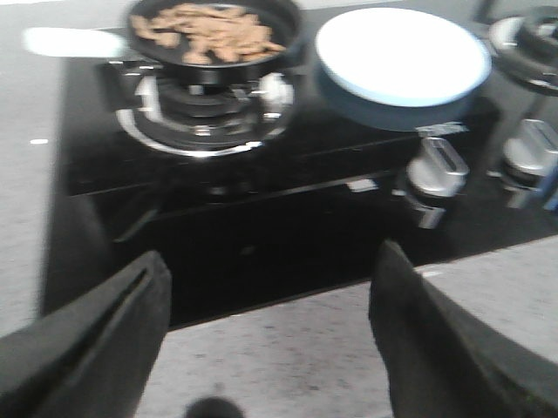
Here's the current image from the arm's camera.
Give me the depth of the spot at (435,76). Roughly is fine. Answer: About 48 cm.
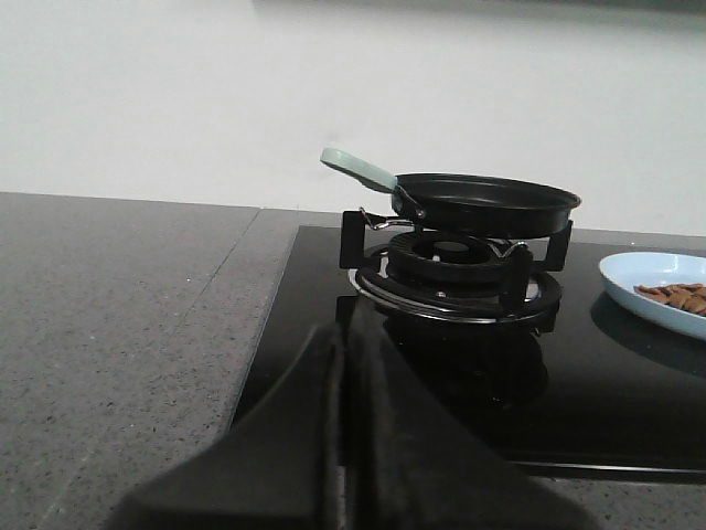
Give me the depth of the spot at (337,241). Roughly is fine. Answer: About 60 cm.
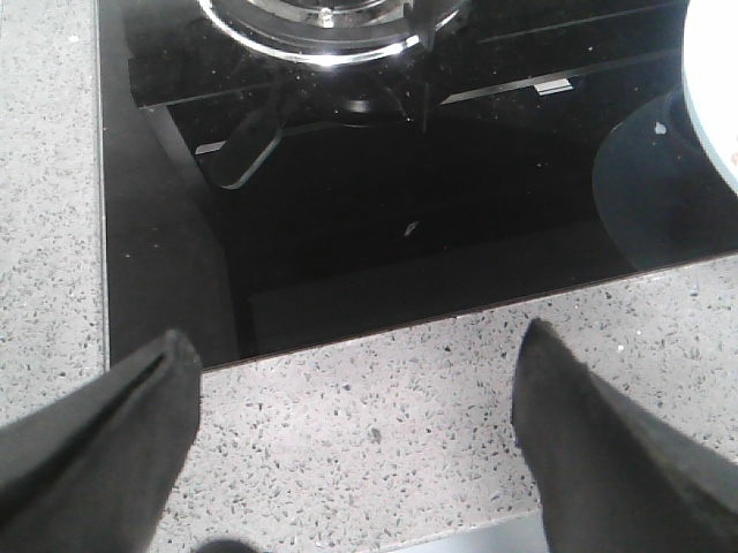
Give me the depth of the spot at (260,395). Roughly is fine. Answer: About 25 cm.
